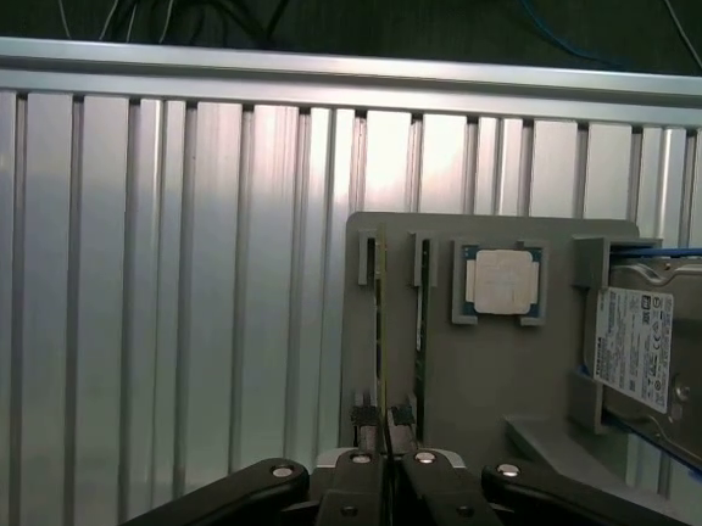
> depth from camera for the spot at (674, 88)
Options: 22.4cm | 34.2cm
34.2cm
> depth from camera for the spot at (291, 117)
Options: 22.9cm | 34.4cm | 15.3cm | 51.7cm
34.4cm
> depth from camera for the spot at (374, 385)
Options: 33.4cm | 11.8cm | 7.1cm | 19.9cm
33.4cm
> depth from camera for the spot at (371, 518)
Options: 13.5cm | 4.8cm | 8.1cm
8.1cm
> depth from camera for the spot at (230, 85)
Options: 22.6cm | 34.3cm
34.3cm
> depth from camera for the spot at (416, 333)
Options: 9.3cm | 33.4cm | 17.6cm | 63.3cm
33.4cm
